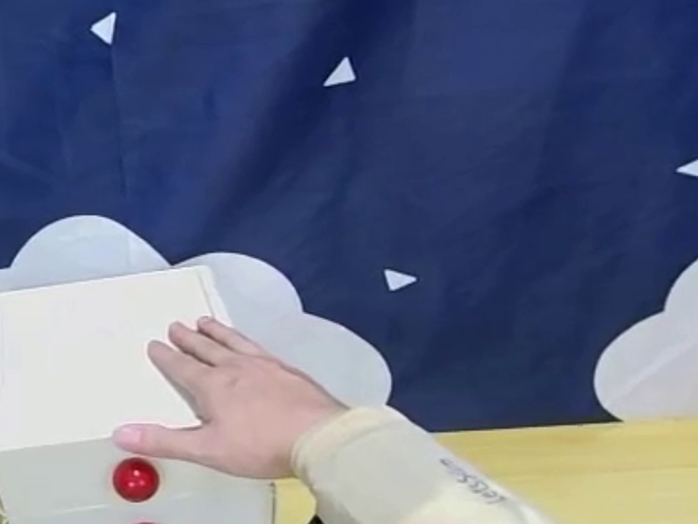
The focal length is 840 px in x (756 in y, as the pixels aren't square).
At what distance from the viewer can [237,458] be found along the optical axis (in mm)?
477

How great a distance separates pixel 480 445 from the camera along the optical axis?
855 millimetres

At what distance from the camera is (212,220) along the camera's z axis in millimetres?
689

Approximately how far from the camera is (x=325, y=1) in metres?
0.615

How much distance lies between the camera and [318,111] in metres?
0.662

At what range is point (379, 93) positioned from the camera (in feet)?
2.196

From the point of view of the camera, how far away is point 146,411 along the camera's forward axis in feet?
1.700

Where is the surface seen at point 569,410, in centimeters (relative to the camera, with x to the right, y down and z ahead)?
(18.6, 14.9, 84.5)

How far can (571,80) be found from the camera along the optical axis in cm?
68.2

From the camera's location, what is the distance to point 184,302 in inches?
24.82
